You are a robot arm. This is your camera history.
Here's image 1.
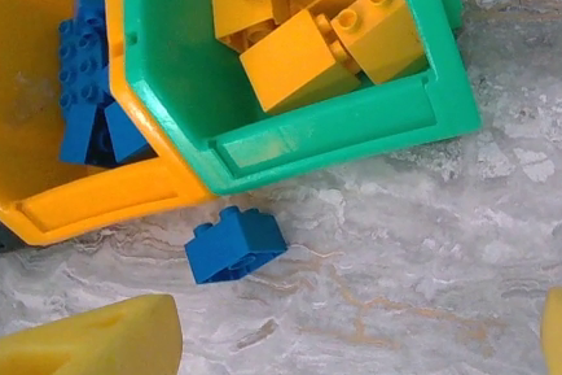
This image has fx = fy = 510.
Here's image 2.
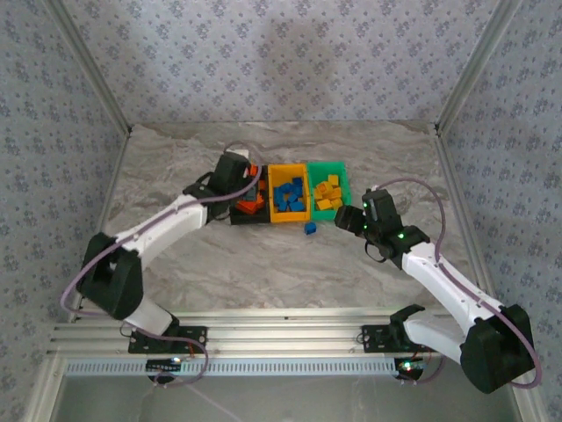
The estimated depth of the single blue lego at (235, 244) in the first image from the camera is 21.6 cm.
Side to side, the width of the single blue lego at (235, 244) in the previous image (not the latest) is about 4.2 cm.
